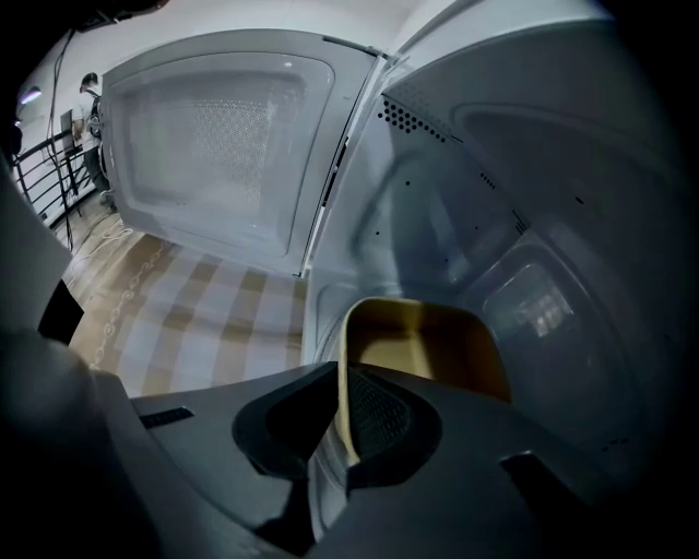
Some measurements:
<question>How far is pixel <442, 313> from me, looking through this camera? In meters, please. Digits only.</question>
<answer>0.139</answer>
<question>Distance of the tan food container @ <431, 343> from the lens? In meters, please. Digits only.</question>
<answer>0.147</answer>
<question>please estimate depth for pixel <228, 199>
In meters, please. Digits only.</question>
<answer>0.142</answer>
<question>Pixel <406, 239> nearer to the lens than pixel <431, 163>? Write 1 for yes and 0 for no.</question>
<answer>0</answer>
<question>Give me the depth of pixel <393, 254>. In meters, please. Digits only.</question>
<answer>0.212</answer>
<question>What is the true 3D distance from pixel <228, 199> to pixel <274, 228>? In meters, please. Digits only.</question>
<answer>0.060</answer>
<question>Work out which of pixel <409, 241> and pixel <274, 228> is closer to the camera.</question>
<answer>pixel <274, 228></answer>
